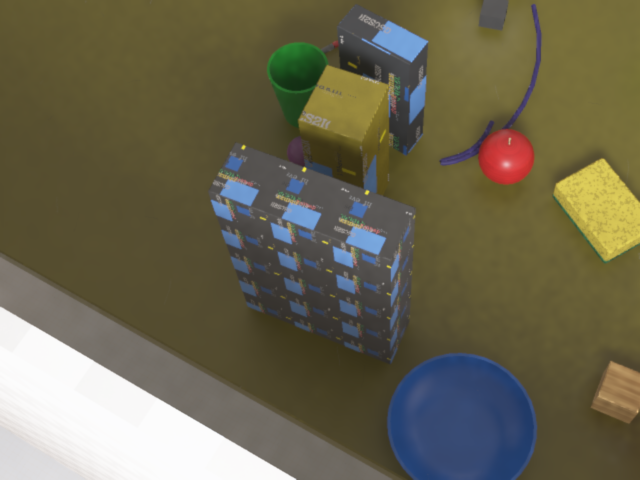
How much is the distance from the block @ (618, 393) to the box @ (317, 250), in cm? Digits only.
35.7

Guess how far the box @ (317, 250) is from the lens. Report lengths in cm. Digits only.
86.4

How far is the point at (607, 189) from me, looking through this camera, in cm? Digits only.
109.9

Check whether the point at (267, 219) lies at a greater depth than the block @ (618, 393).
no

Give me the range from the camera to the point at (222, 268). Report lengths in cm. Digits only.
112.0

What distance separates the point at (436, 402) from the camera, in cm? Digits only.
103.2

